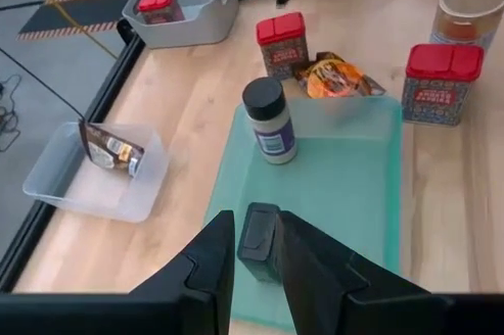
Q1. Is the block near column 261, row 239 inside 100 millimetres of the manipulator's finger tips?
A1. No.

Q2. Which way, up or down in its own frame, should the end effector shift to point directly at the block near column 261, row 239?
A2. Down.

